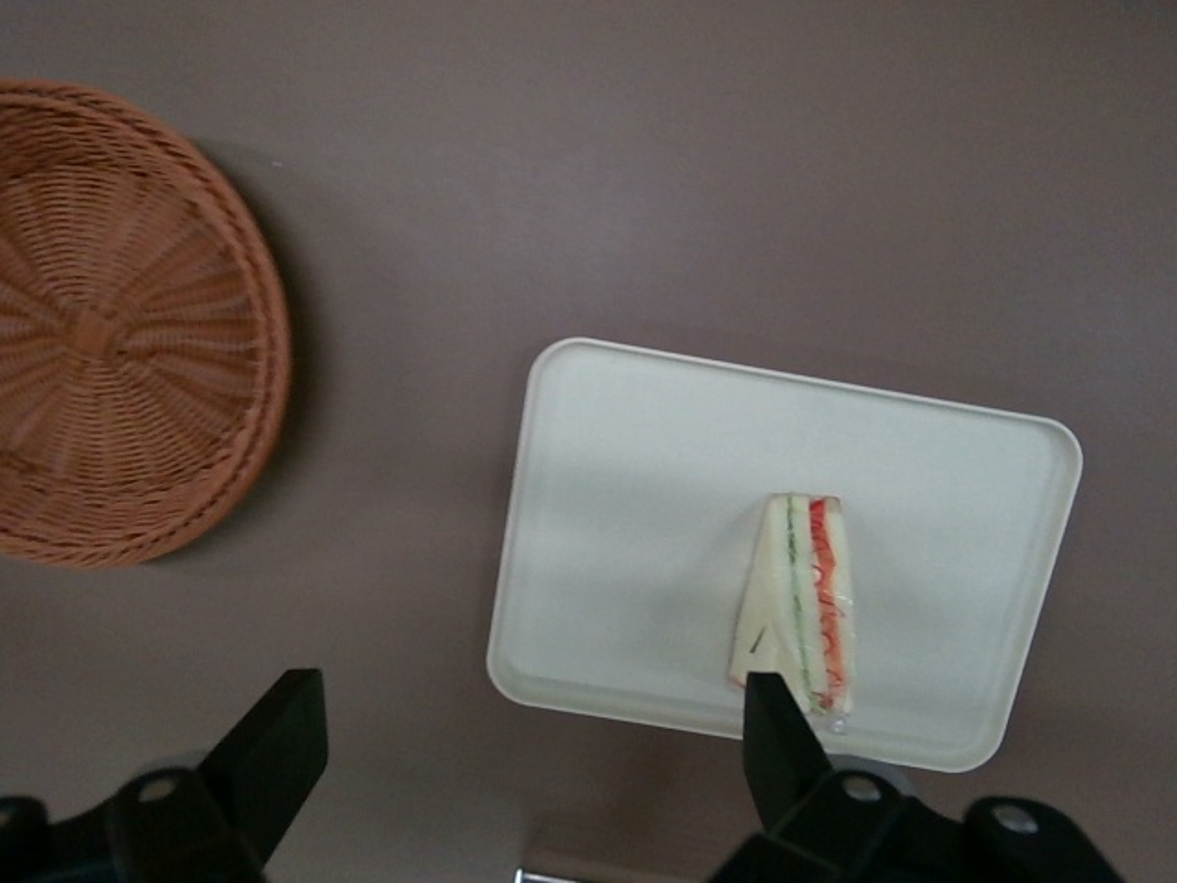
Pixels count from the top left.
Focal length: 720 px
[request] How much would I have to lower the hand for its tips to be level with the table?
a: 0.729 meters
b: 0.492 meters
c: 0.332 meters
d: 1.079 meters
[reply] c
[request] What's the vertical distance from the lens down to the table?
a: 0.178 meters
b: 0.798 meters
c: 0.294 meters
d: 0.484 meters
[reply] d
